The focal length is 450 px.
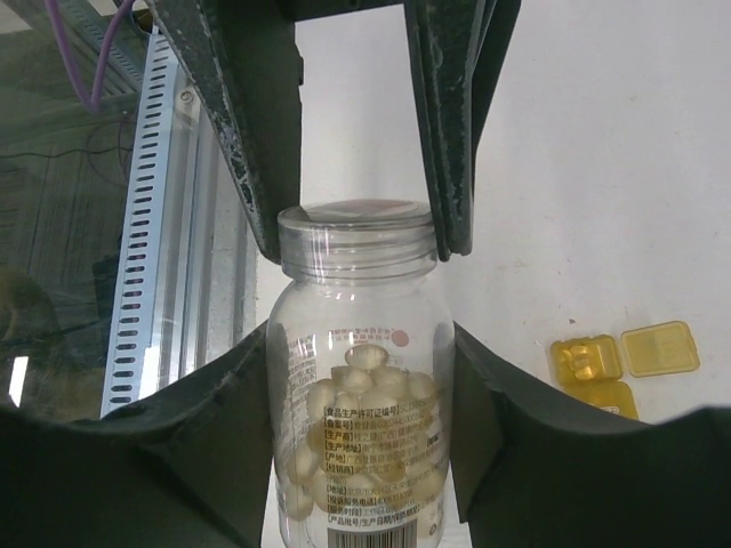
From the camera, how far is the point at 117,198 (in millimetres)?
422

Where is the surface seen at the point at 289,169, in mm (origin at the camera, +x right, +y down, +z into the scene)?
(-22, -30, 124)

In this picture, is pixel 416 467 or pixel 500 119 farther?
pixel 500 119

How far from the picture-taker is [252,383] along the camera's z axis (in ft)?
0.34

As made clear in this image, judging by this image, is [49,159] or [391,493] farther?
[49,159]

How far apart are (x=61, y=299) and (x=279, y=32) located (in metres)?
0.37

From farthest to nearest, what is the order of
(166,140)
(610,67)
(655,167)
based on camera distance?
(166,140), (610,67), (655,167)

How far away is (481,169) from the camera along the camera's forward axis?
34.7 cm

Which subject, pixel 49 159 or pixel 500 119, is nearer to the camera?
pixel 500 119

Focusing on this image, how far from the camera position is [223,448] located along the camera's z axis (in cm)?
8.3

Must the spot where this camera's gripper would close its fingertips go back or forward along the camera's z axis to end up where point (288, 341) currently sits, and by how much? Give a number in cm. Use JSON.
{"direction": "back", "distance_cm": 4.2}

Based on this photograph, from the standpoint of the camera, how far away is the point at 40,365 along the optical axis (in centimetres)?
37.2

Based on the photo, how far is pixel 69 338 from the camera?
14.59 inches

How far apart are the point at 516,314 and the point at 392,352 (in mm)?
234

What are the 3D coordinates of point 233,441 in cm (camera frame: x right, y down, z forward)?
(-2.7, 3.3, 9.0)

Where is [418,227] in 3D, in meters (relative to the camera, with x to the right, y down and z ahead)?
(0.012, -0.011, 0.100)

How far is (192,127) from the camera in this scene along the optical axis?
0.41m

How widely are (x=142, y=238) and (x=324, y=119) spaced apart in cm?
18.9

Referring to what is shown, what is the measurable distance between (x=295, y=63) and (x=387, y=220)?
6.8 centimetres

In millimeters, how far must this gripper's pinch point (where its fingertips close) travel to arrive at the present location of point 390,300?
49

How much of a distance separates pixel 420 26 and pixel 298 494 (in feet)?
0.36

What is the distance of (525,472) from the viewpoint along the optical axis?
2.72 inches

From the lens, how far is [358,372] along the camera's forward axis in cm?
10.0

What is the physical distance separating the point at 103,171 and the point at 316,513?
1.423ft

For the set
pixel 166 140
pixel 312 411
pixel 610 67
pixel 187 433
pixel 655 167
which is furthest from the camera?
pixel 166 140

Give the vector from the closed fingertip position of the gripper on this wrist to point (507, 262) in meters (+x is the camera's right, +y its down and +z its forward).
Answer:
(0.104, -0.029, 0.175)

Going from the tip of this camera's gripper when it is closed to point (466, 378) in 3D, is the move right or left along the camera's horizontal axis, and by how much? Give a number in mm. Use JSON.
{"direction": "right", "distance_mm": 25}
